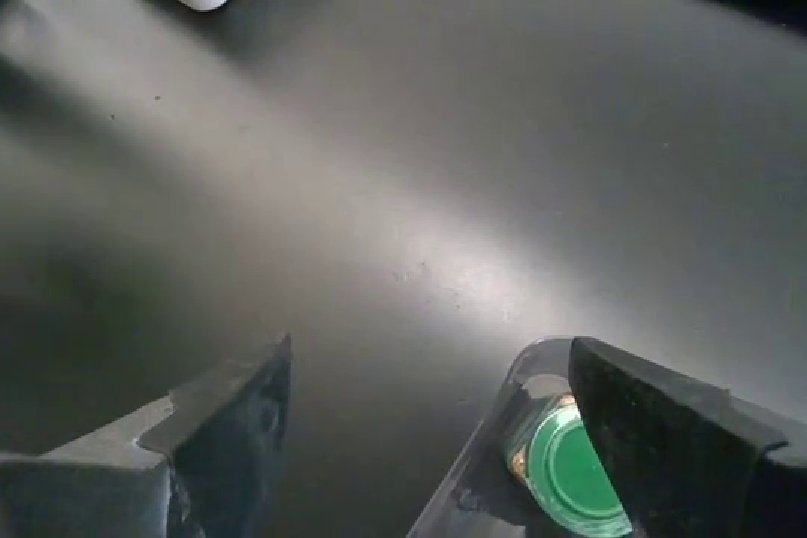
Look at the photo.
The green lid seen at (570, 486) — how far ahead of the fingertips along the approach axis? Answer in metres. approx. 0.034 metres
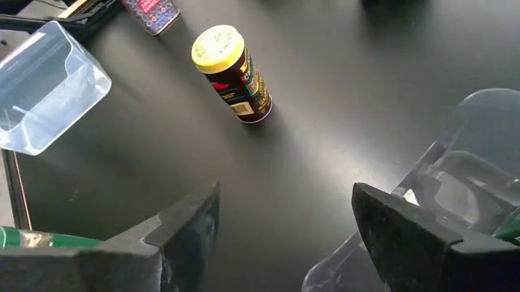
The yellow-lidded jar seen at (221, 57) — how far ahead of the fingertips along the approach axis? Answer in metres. approx. 0.151 metres
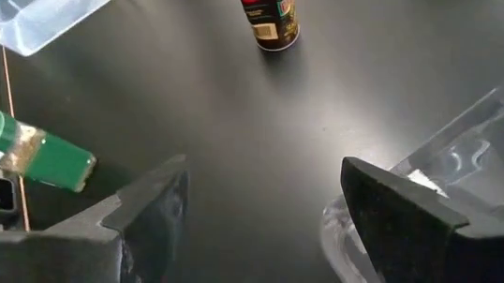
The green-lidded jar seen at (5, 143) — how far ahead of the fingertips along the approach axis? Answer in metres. approx. 0.131 metres
